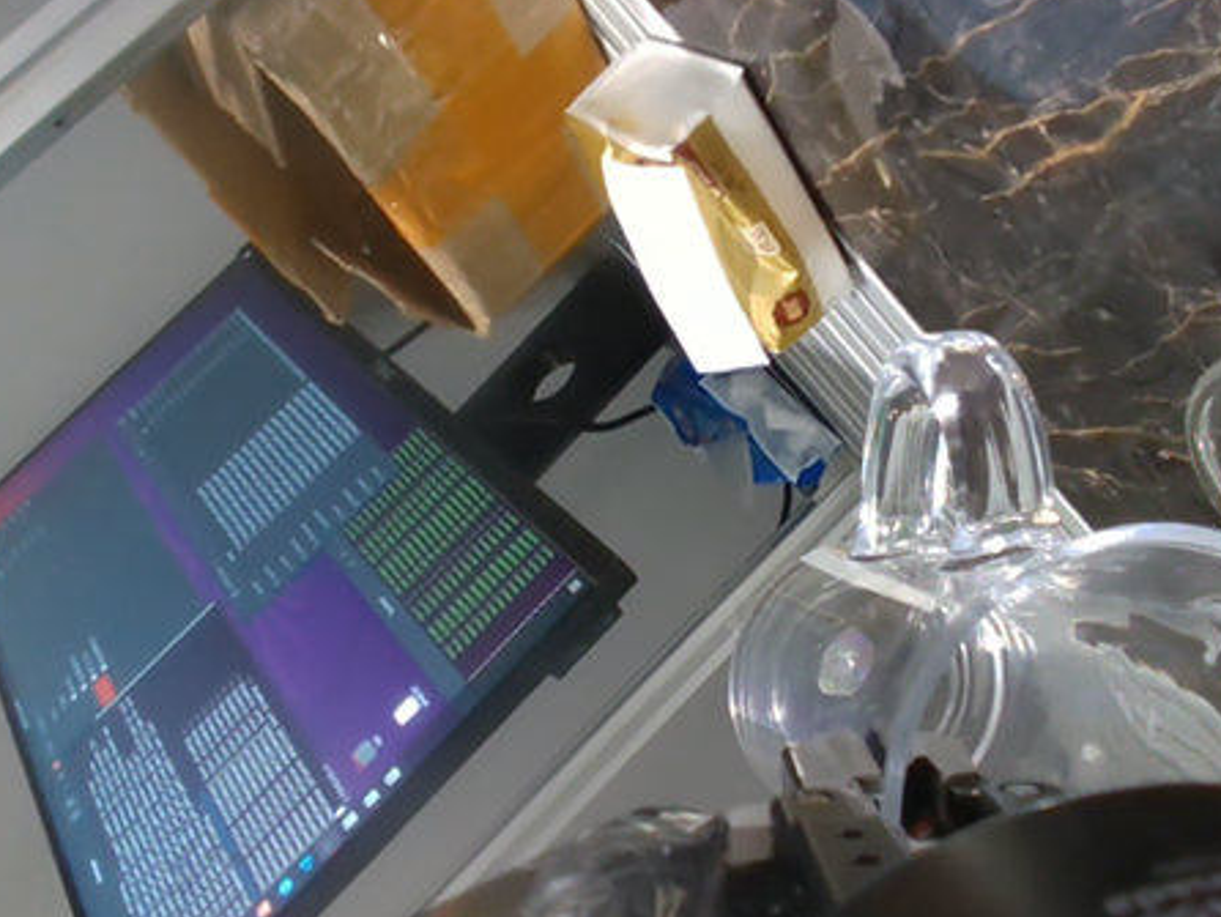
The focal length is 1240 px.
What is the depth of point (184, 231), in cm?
95.7
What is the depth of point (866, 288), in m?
0.58
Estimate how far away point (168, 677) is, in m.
0.71
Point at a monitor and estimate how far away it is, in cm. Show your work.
Pixel: (280, 589)
Opposite edges: (42, 812), (446, 411)
Size in the image = √((446 − 42)² + (812 − 411)²) = 569 px
Physical size ≈ 31.9 cm
Depth = focal length × physical size / size in the image = 1240 × 31.9 / 569 = 69.5 cm
